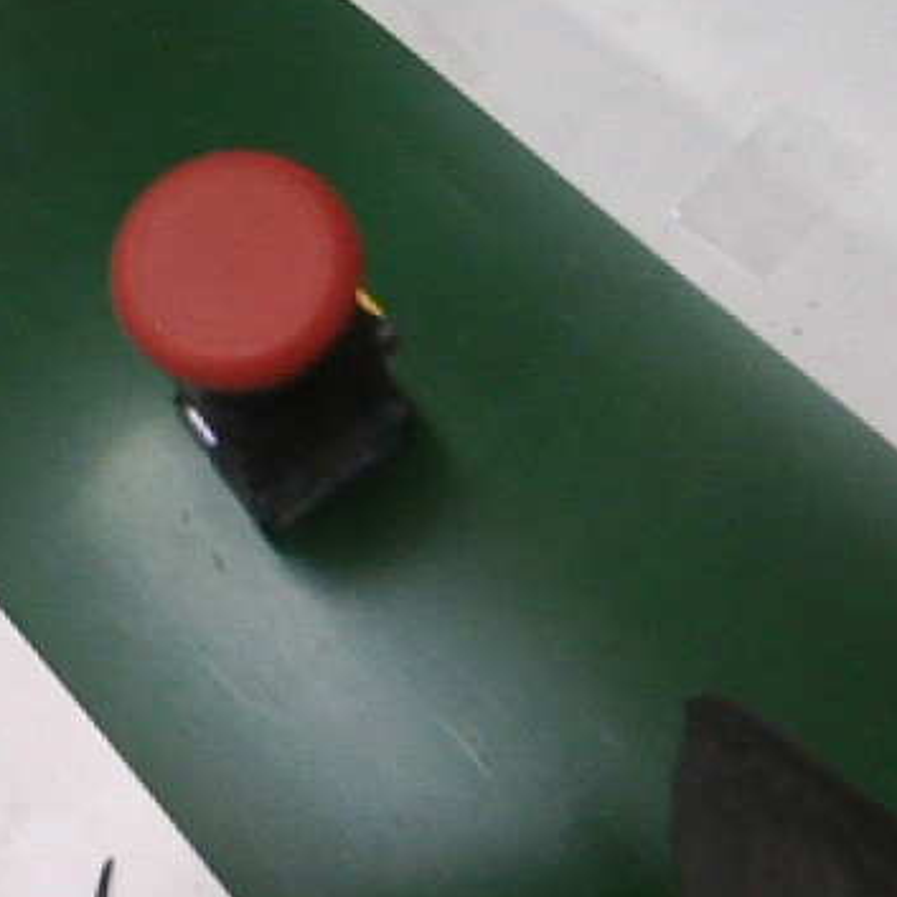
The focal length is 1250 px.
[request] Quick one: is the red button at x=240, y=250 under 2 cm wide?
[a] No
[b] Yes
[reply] a
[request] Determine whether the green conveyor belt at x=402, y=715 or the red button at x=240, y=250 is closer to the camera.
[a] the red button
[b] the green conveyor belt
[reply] a
